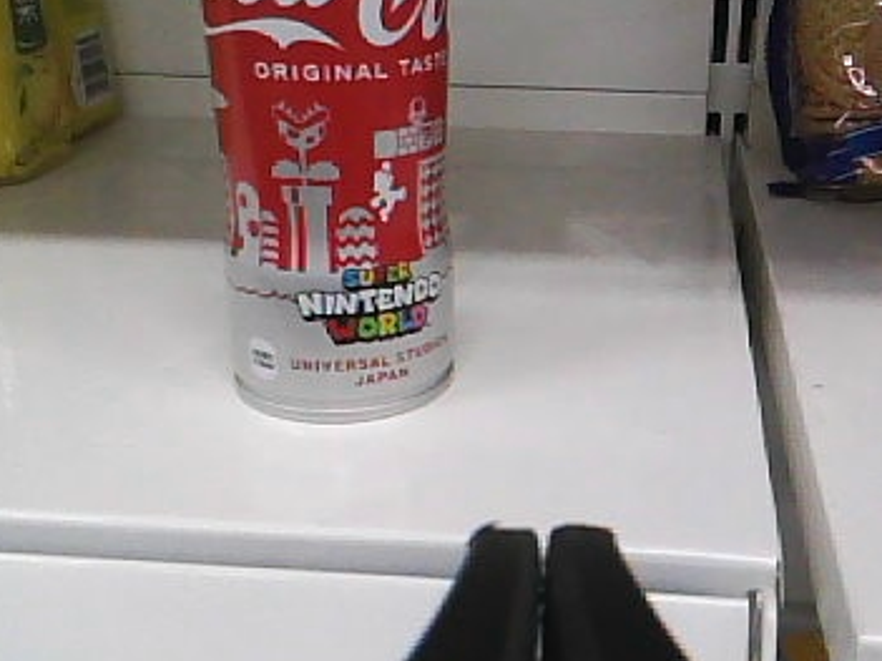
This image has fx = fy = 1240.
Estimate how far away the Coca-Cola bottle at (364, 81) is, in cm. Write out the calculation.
Physical span ≈ 4.8 cm
Opposite edges: (215, 84), (446, 80)
Span in the image = √((446 - 215)² + (84 - 80)²) = 231 px
Distance = focal length · physical span / span in the image = 1240 · 4.8 / 231 = 25.8 cm
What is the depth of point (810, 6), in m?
0.43
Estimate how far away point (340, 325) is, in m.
0.27
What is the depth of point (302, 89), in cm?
24.9
